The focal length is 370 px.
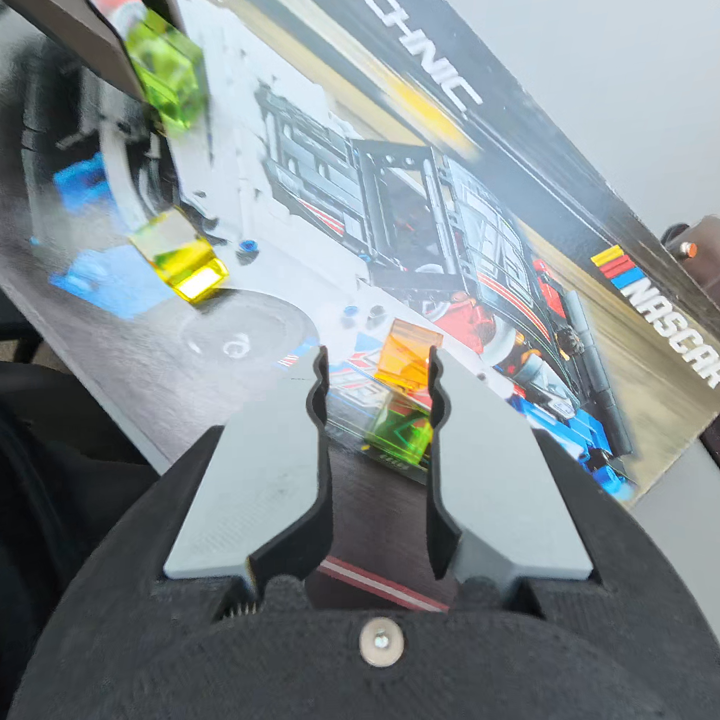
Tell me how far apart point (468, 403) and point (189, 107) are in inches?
7.53

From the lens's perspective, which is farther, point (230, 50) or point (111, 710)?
point (230, 50)

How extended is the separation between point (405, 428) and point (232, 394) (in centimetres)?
8.3

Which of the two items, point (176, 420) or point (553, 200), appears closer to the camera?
point (176, 420)

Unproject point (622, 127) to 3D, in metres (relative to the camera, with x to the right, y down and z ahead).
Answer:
(0.205, -0.178, 0.293)

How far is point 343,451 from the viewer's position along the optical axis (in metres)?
0.179

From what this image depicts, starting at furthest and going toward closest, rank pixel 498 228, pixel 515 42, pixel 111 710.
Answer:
pixel 515 42, pixel 498 228, pixel 111 710

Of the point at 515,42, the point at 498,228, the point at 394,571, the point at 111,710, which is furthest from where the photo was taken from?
the point at 515,42

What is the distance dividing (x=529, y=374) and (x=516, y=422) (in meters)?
0.108

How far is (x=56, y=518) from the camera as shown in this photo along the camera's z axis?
0.712ft

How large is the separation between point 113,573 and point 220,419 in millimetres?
118

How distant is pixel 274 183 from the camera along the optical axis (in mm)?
197

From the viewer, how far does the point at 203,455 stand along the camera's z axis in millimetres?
85

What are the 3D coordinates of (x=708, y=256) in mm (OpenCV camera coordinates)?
(255, -73, 264)

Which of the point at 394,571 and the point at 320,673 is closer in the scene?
the point at 320,673

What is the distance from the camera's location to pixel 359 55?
20.7 cm

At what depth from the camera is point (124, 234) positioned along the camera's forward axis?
0.188m

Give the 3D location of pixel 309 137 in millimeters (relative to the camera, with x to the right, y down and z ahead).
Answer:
(-25, -112, 202)

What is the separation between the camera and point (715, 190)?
11.44 inches

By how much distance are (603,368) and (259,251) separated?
18.6 cm

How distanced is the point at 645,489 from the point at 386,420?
0.138 metres

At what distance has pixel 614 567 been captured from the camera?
5.8 cm

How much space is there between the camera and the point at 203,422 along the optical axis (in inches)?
6.92
